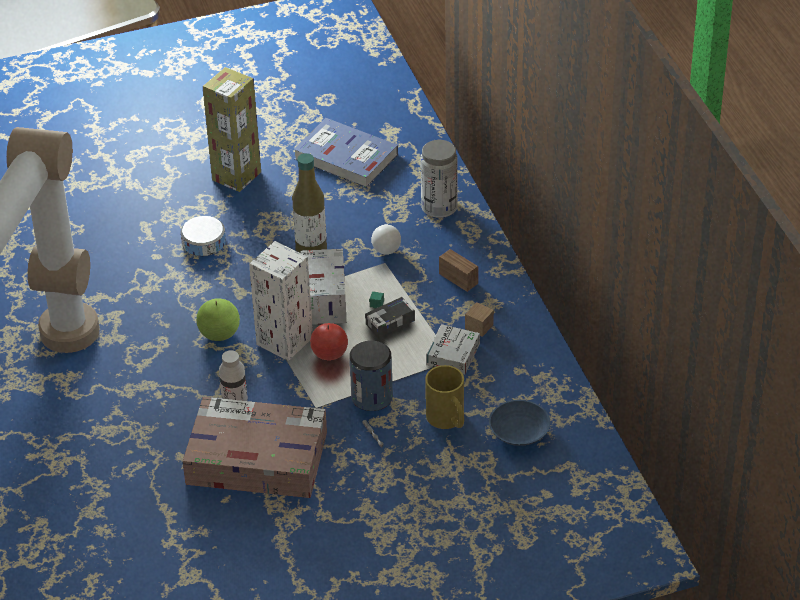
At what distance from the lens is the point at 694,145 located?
11.818ft

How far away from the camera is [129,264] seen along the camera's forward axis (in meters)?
4.063

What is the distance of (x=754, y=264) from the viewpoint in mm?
3473

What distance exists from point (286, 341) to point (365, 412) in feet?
0.653

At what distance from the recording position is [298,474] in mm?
3584

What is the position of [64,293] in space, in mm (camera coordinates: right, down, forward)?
(-600, -12, 3814)

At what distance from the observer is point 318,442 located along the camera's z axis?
11.971 feet

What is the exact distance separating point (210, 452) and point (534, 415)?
573 mm

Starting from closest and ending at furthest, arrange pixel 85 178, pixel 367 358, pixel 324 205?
pixel 367 358
pixel 324 205
pixel 85 178

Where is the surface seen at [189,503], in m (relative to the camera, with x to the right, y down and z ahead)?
(-0.357, 0.345, 3.618)

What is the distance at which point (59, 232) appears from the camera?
146.62 inches

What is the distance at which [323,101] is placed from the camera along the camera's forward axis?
442.0cm

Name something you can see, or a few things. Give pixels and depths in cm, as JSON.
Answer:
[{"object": "can", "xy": [203, 236], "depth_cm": 406.5}, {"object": "mug", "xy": [445, 397], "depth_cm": 367.9}]

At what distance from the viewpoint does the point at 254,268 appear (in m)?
3.755

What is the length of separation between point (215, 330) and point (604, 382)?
92.6 centimetres

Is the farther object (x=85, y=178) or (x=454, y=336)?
(x=85, y=178)

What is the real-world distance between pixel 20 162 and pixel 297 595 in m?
0.862

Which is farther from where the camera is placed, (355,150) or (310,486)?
(355,150)
